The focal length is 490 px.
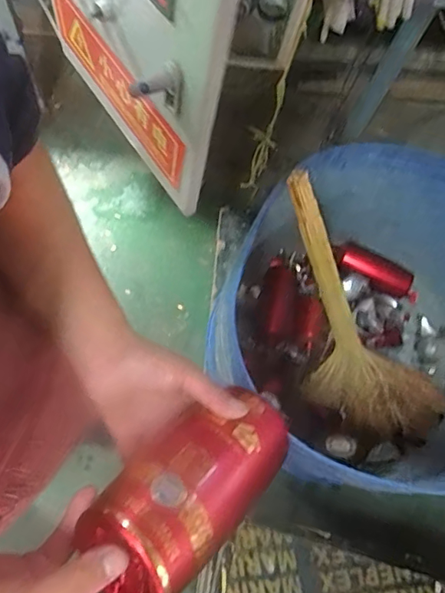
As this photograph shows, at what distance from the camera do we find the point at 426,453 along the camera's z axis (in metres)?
1.116

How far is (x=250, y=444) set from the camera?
37.6 centimetres

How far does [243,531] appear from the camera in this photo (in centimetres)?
95.5

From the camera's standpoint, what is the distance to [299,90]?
1.508 meters

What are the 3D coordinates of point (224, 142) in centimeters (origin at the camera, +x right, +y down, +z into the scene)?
(-0.6, -42.5, 131.2)

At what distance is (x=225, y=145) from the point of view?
132.1 centimetres

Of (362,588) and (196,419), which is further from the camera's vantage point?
(362,588)

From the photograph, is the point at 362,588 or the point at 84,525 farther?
the point at 362,588

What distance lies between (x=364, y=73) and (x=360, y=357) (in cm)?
84.8

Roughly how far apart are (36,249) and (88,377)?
4.39 inches

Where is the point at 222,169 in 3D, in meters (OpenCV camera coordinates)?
(-0.013, -0.377, 1.417)

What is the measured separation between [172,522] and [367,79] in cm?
140.9

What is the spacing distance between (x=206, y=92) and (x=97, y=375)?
329 mm

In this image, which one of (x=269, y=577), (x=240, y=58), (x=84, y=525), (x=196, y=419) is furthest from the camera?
(x=269, y=577)

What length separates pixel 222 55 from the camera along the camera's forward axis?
18.63 inches

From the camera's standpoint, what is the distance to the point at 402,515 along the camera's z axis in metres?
1.254

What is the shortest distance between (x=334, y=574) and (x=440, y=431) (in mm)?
380

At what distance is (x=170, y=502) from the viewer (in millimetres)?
313

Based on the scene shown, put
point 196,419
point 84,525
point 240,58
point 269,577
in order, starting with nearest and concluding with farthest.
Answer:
point 84,525, point 196,419, point 240,58, point 269,577

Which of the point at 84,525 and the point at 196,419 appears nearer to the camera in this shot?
the point at 84,525

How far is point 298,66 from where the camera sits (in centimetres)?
149.9

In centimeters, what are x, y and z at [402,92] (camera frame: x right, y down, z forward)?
(53.4, -63.5, 154.3)

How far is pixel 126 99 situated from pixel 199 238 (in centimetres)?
69.6
